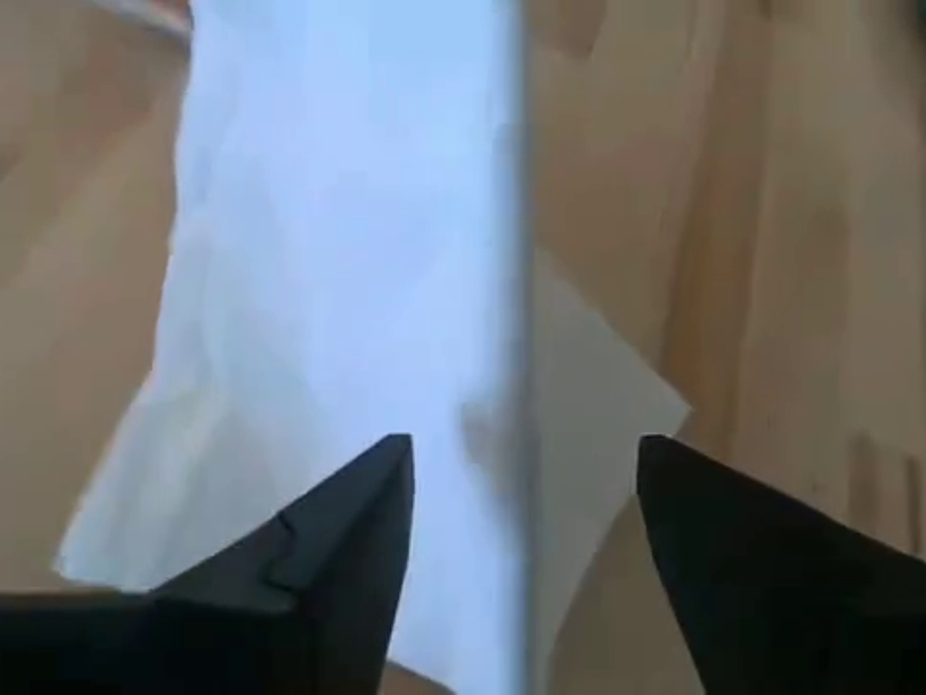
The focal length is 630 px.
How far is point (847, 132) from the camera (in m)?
0.30
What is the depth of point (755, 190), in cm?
26.6
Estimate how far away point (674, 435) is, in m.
0.20
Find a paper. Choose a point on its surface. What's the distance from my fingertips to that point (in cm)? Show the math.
Where the fingertips would meet: pixel (523, 462), depth: about 11.0 cm
Paper: pixel (342, 321), depth: about 18.9 cm
Forward = object depth - fingertip depth = 18.9 - 11.0 = 7.9 cm
Right of the fingertips: about -4.7 cm
Down from the fingertips: about -2.9 cm
Total distance = sqrt(forward^2 + right^2 + down^2) = sqrt(7.9^2 + (-4.7)^2 + (-2.9)^2) = 9.6 cm
